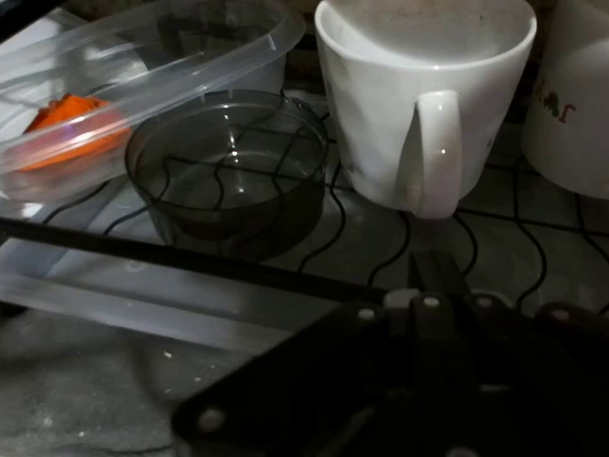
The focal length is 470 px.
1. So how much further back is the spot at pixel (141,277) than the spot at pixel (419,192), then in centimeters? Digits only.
6.0
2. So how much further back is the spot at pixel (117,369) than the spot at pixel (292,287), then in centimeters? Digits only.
5.7
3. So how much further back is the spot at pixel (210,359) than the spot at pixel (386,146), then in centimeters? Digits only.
4.2
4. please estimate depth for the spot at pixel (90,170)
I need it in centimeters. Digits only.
28.6
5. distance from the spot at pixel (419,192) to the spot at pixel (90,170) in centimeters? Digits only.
19.5
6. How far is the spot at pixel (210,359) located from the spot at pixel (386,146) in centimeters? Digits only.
15.0
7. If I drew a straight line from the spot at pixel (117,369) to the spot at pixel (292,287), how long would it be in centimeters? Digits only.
12.4
